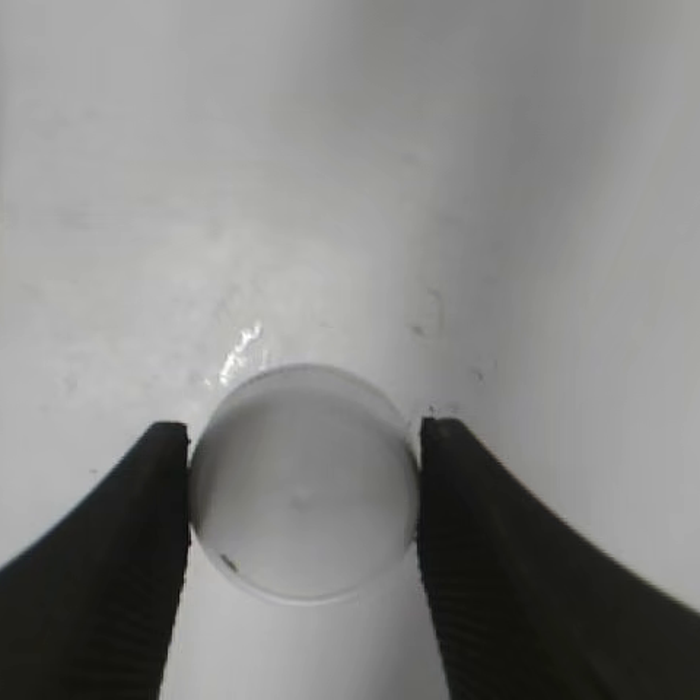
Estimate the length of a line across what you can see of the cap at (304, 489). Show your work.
Physical span ≈ 3.9 cm
Endpoints: (304, 365), (304, 604)
Span in pixels = 604 − 365 = 239 px
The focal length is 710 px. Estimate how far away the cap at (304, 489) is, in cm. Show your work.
Depth = focal length × physical span ÷ span in pixels = 710 × 3.9 ÷ 239 = 11.6 cm
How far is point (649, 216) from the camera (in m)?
0.24
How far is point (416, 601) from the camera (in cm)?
29.2
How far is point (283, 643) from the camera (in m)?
0.30
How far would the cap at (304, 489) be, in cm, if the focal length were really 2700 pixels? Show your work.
Depth = focal length × physical span ÷ span in pixels = 2700 × 3.9 ÷ 239 = 44.1 cm
